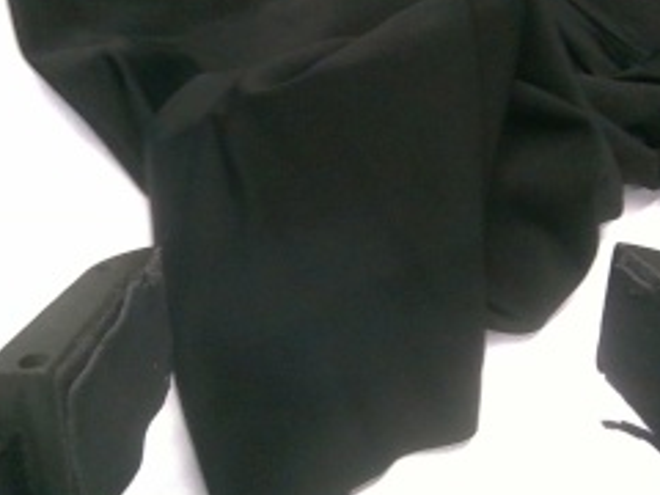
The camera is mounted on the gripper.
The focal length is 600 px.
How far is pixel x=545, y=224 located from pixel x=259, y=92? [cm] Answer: 9.0
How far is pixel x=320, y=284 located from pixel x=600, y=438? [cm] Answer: 8.3
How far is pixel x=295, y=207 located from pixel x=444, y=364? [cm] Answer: 5.5
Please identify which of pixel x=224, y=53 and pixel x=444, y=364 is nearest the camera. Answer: pixel x=444, y=364
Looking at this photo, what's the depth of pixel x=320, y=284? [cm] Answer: 15.2
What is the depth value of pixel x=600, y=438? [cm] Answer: 15.4
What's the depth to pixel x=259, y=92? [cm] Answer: 15.7
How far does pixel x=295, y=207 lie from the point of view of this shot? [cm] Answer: 15.7
